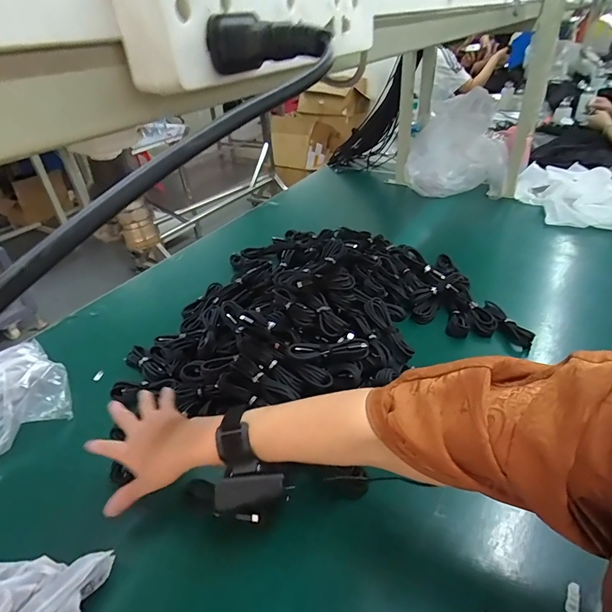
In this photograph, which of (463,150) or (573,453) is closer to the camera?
(573,453)

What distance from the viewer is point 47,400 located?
603mm

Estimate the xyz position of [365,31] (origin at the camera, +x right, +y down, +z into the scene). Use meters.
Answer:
(0.037, -0.171, 0.250)

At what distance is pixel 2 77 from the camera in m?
0.132

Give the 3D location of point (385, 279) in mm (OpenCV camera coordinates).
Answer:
(154, -51, 772)

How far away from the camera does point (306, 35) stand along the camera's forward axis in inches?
5.45

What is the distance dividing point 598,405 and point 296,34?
0.260 m

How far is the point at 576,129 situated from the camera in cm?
158.4

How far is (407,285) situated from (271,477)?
0.486m

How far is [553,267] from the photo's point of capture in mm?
882

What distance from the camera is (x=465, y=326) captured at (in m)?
0.688

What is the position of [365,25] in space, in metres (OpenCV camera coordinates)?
(0.037, -0.176, 0.250)

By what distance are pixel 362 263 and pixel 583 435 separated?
54.1 cm

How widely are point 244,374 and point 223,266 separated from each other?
69.0 cm

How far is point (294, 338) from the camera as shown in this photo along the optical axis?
0.587 metres

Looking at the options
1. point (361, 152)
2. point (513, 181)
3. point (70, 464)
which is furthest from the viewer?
point (361, 152)

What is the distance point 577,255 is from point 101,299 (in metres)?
1.079

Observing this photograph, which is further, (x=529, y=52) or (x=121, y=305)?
(x=529, y=52)

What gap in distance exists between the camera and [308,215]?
1.319 m

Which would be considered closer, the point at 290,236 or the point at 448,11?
the point at 448,11

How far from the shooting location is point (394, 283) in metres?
0.772

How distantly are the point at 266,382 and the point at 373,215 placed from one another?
36.74 inches

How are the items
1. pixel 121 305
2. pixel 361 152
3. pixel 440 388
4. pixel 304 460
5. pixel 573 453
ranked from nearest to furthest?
pixel 573 453, pixel 440 388, pixel 304 460, pixel 121 305, pixel 361 152
